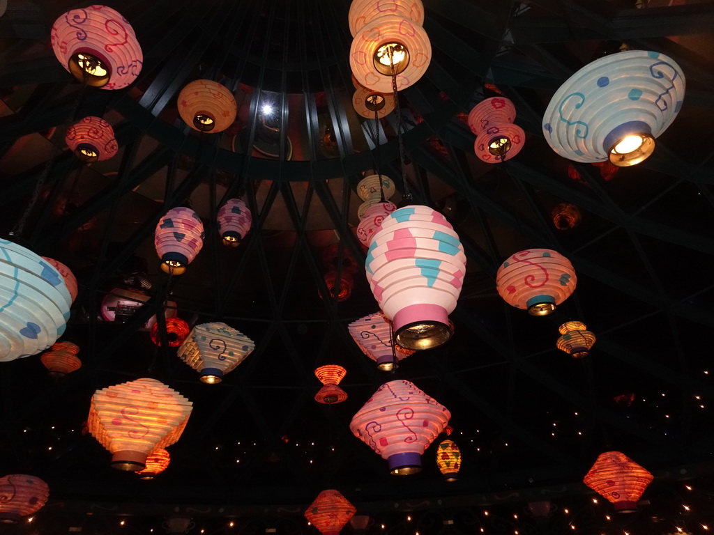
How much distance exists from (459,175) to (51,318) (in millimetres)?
7902

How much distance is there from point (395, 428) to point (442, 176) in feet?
20.8

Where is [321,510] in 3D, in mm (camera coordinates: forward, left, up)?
(11383, 819, -5653)

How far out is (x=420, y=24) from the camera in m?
4.55

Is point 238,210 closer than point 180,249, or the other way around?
point 180,249

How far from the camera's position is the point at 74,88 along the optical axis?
872cm

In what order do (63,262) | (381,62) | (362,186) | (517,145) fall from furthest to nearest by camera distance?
(63,262) > (362,186) > (517,145) > (381,62)

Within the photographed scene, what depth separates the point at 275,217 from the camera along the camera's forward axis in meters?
12.3

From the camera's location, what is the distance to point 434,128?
8.87 m

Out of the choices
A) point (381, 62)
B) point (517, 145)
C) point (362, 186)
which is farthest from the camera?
point (362, 186)

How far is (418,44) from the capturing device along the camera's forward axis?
4.18 m

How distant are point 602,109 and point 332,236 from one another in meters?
9.61

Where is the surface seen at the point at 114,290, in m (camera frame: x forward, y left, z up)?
(12.29, 6.09, -0.59)

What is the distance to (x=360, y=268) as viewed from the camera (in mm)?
12305

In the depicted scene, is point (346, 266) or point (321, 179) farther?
point (346, 266)

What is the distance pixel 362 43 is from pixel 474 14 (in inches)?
123

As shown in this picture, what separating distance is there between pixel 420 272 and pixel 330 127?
7.95m

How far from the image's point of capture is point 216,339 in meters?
7.81

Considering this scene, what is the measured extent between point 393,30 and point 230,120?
12.9ft

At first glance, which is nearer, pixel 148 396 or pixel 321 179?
pixel 148 396

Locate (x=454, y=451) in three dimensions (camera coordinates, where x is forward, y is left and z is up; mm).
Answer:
(12102, -2423, -4561)

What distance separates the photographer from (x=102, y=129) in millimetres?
7391

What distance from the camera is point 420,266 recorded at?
3.24 meters
